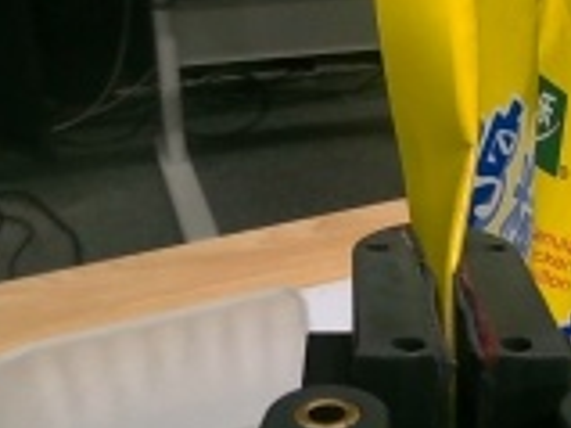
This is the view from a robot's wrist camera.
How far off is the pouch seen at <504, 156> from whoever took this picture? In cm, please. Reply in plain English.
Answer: The distance between the lens and the pouch seen at <504, 156> is 12.0 cm.
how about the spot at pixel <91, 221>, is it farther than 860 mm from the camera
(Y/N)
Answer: Y.
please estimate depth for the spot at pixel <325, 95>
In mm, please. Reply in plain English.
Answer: The camera is separated from the spot at pixel <325, 95> by 2056 mm.
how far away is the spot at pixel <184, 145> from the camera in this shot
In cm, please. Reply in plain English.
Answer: The spot at pixel <184, 145> is at a depth of 168.7 cm.
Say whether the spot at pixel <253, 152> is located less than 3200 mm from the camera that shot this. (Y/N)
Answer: Y.
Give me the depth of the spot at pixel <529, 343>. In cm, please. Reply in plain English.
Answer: The z-distance from the camera to the spot at pixel <529, 343> is 7.9 cm.
